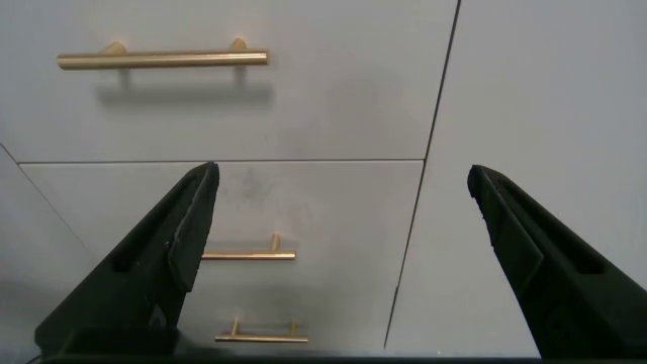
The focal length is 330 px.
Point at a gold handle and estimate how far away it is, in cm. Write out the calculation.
Location: (113, 59)
Edges: (57, 56), (268, 51)
Size in the image = √((268 - 57)² + (56 - 51)²) = 211 px
True size ≈ 13.9 cm
Depth = focal length × true size / size in the image = 330 × 13.9 / 211 = 21.7 cm
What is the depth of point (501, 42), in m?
0.24
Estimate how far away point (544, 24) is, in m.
0.23
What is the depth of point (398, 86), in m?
0.26
